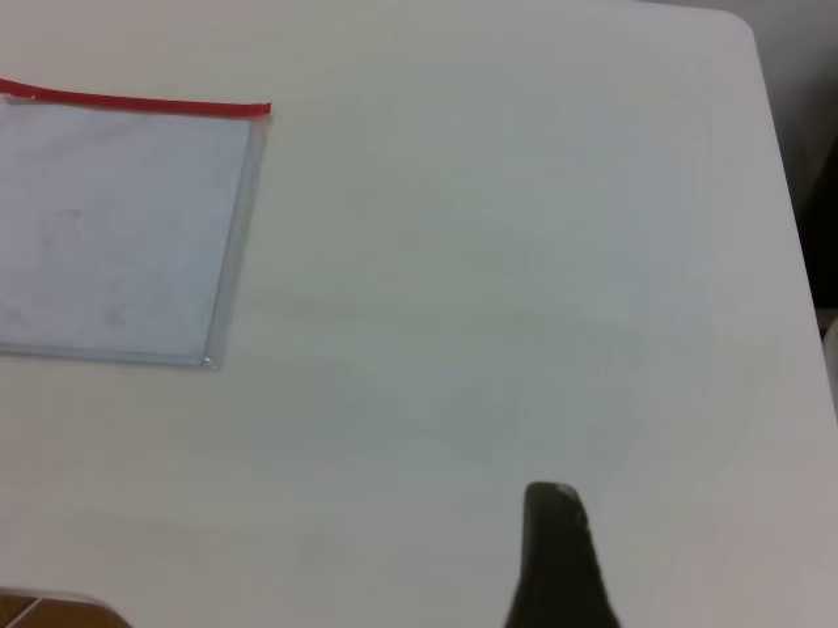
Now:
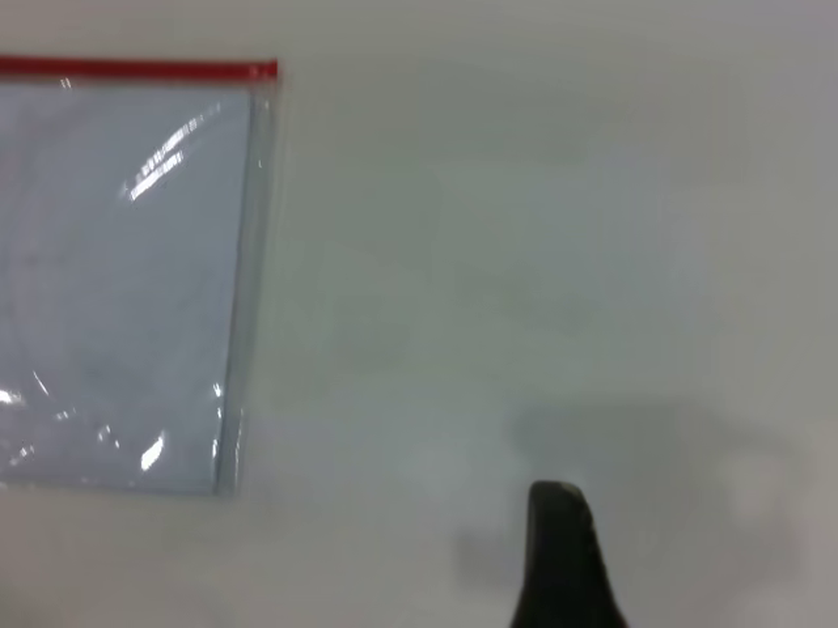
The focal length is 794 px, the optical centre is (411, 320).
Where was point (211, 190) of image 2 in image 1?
[216, 176]
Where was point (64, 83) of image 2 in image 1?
[115, 111]
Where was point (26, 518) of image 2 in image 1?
[41, 379]
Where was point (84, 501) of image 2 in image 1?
[92, 367]
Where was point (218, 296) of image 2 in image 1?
[215, 238]
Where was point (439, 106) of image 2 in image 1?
[381, 138]
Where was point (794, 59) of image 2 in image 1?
[611, 125]
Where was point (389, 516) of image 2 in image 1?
[338, 379]
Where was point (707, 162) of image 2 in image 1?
[560, 176]
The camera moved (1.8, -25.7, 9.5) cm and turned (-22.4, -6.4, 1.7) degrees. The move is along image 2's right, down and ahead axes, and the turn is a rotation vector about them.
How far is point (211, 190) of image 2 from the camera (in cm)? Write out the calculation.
Match in image 1: (216, 176)
Lens distortion: small
Without the rotation = (216, 176) rotated by (22.4, 6.4, -1.7) degrees = (275, -175)
Parallax in y = -175 - 190 = -365 px
Pixels from centre = -175 - 320 = -495 px
Depth = (focal length × move down - pixels from centre × move ahead) / parallax = (794 × (-25.7) - (-495) × 9.5) / (-365) = (-20405.8 - (-4702.5)) / (-365) = -15703.3 / (-365) = 43.0 cm
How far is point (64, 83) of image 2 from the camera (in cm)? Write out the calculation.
Match in image 1: (115, 111)
Lens distortion: small
Without the rotation = (115, 111) rotated by (22.4, 6.4, -1.7) degrees = (152, -254)
Parallax in y = -254 - 83 = -337 px
Pixels from centre = -254 - 320 = -574 px
Depth = (focal length × move down - pixels from centre × move ahead) / parallax = (794 × (-25.7) - (-574) × 9.5) / (-337) = (-20405.8 - (-5453)) / (-337) = -14952.8 / (-337) = 44.4 cm
